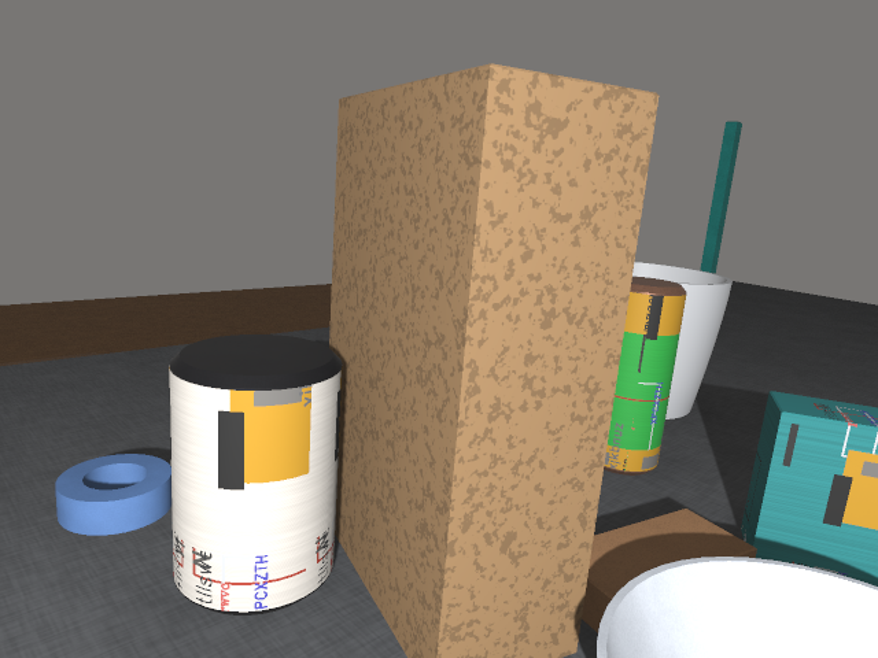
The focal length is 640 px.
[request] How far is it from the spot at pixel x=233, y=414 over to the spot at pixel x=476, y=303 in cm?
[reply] 11.2
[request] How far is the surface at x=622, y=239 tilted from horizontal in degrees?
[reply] 90
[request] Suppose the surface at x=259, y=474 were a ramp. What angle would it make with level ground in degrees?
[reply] 90
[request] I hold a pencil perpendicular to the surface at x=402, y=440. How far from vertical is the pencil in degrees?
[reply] 90
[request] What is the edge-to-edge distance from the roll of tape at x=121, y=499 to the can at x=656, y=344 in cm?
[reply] 27.7
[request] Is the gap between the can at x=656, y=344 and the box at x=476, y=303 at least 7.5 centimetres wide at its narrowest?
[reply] Yep.
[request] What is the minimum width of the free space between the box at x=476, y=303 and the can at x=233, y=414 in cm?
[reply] 0.8
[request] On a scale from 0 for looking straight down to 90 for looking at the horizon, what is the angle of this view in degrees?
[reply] 77
